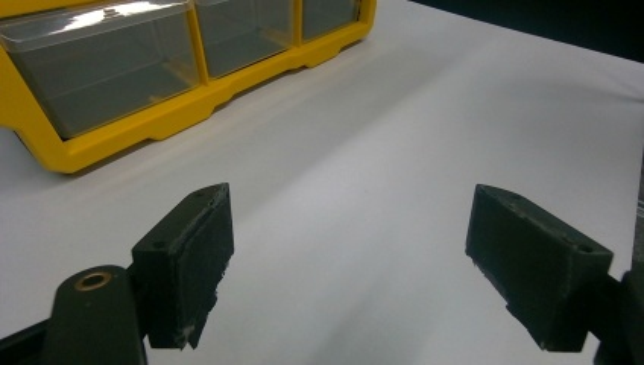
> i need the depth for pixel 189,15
Roughly 252mm.
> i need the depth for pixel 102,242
Roughly 208mm.
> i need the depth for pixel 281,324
Roughly 182mm.
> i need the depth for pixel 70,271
Roughly 193mm.
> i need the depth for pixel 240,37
Roughly 307mm.
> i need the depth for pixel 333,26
Roughly 401mm.
